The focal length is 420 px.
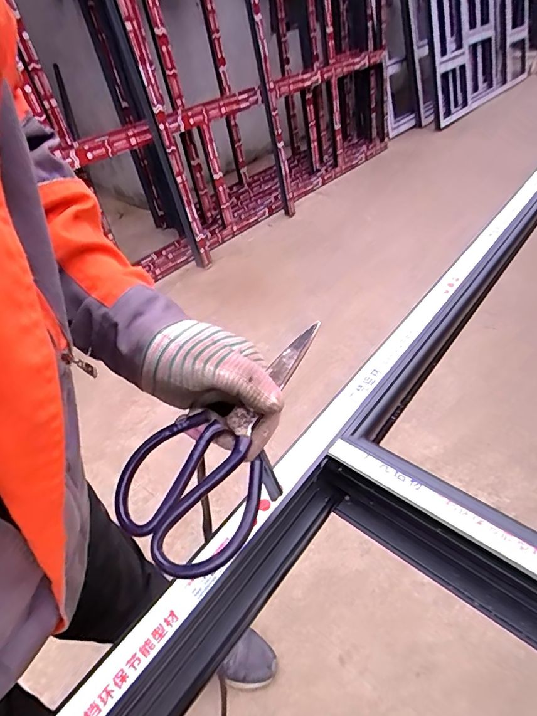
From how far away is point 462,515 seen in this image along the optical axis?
38.8cm

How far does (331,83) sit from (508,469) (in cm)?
220.5

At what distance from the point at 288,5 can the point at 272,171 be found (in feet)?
2.700

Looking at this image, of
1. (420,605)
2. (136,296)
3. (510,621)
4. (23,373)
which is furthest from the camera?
(420,605)

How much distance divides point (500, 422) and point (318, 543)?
2.426 ft

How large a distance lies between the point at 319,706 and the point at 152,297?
40.23 inches

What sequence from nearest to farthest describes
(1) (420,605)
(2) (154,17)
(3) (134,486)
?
(1) (420,605), (3) (134,486), (2) (154,17)

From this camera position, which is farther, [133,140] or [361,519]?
[133,140]

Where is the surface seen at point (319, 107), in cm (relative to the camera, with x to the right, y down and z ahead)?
(30.6, -150.0, 251.2)

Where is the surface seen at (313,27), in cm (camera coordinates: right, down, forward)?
(24.0, -175.0, 221.9)

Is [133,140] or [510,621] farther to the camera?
[133,140]

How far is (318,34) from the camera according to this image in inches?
87.54

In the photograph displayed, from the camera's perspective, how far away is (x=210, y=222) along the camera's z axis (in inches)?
90.51

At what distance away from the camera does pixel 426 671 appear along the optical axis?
3.081 feet

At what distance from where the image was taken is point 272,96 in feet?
6.904

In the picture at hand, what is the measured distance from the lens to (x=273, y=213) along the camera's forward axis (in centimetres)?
241.4

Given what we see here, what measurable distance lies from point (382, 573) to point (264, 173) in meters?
2.408

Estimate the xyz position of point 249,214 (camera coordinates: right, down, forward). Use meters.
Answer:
(-0.106, -0.792, 2.320)

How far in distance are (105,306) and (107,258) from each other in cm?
4.4

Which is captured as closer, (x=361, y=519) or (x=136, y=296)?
(x=136, y=296)

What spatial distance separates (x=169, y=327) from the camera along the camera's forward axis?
0.312 metres

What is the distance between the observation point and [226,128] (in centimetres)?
243.1

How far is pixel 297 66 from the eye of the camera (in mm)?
2403
